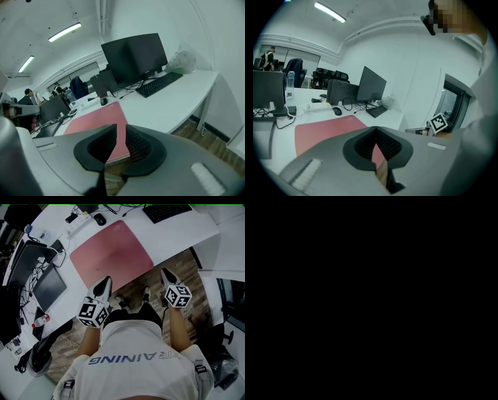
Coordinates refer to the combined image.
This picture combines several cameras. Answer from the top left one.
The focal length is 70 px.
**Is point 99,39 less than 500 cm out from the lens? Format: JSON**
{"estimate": true}

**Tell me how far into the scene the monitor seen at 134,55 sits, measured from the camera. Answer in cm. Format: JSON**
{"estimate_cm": 51.4}

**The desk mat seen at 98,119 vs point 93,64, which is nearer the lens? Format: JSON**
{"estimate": "desk mat seen at 98,119"}

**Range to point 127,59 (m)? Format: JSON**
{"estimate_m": 0.511}

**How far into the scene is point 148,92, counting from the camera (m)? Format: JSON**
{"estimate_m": 0.438}

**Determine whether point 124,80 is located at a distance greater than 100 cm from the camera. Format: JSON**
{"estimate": false}

